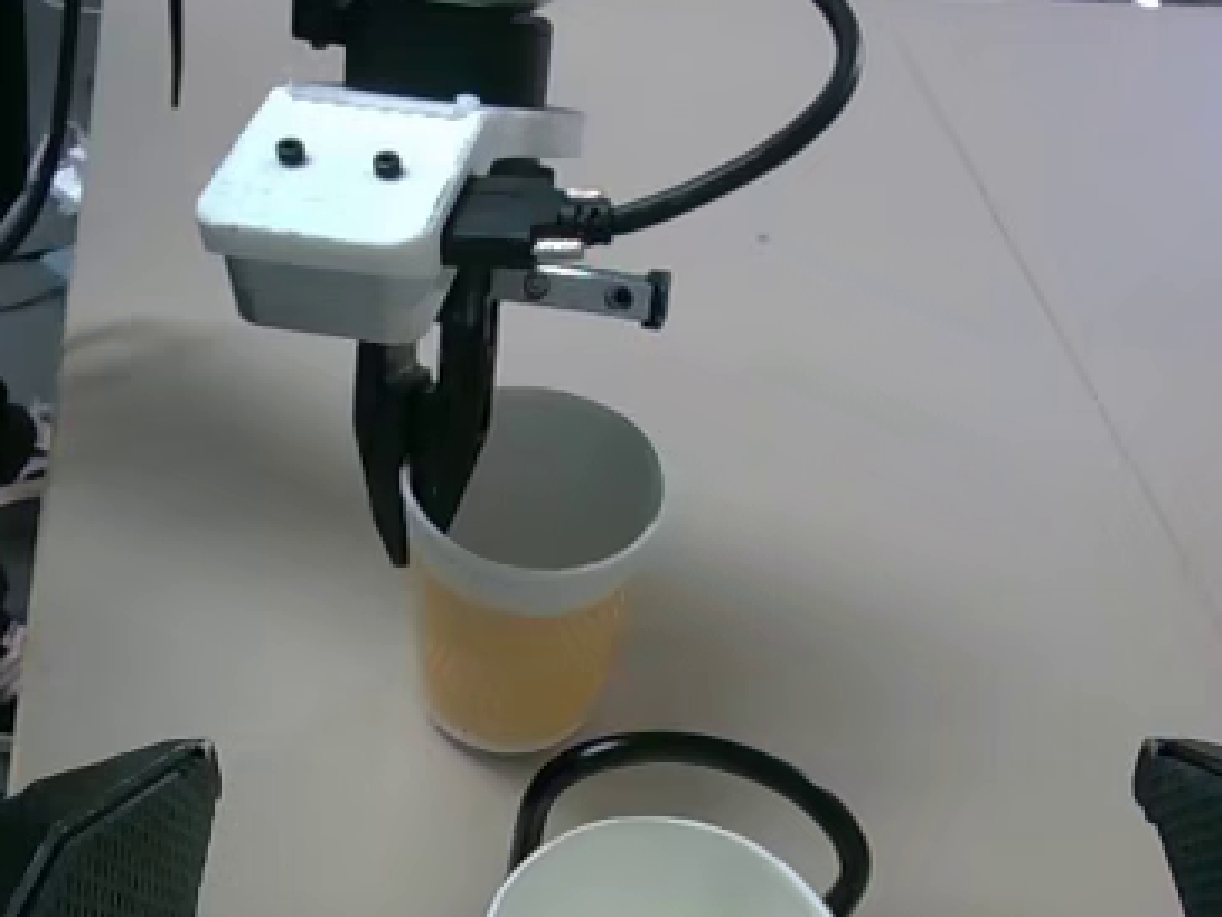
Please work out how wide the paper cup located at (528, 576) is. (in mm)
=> approximately 60mm
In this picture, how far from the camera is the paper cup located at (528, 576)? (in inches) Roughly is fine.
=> approximately 13in
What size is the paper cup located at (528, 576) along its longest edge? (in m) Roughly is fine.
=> approximately 0.10m
